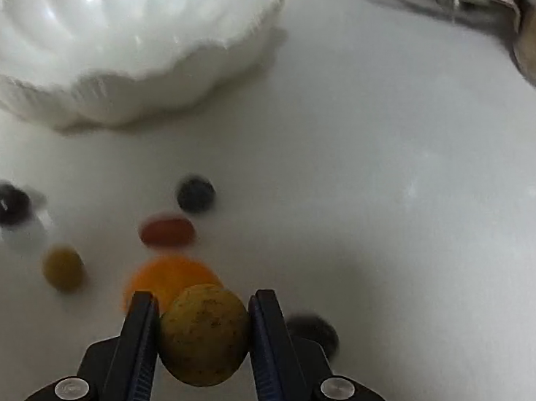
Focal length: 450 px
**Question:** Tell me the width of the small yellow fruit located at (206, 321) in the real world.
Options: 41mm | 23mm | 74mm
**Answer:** 23mm

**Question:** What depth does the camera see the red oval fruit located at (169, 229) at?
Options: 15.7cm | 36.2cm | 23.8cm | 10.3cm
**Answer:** 23.8cm

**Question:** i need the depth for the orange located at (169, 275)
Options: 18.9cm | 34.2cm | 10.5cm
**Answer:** 18.9cm

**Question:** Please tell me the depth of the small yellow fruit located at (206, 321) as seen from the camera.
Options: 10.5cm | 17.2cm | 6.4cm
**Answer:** 10.5cm

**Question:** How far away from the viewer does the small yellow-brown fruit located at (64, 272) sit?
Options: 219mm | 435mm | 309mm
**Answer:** 219mm

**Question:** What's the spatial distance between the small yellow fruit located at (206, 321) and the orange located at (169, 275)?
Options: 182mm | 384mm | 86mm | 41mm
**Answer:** 86mm

